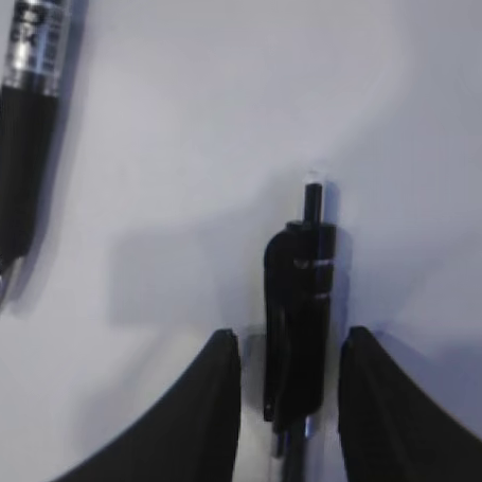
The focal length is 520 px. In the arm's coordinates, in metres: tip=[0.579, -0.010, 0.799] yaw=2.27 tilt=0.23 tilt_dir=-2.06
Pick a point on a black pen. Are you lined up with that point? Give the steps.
Black pen: at (296, 318)
Spot straight below the gripper: (287, 342)
Error right in the image ≈ 0.002 m
Error up in the image ≈ 0.007 m
Image right, in the arm's axes = (cos(yaw), sin(yaw)) = (cos(2.27), sin(2.27)) = (-0.644, 0.765)
Image up, in the arm's axes = (-sin(yaw), cos(yaw)) = (-0.765, -0.644)
Move = error right · image right + error up · image up = 0.002 · (-0.644, 0.765) + 0.007 · (-0.765, -0.644) = (-0.007, -0.003) m
Target = tip + move = (0.579, -0.010) + (-0.007, -0.003) = (0.572, -0.013) m
Distance to move = √((-0.007)² + (-0.003)²) = 0.008 m
Lined up (within 0.02 m)? 0.008 < 0.02, so yes
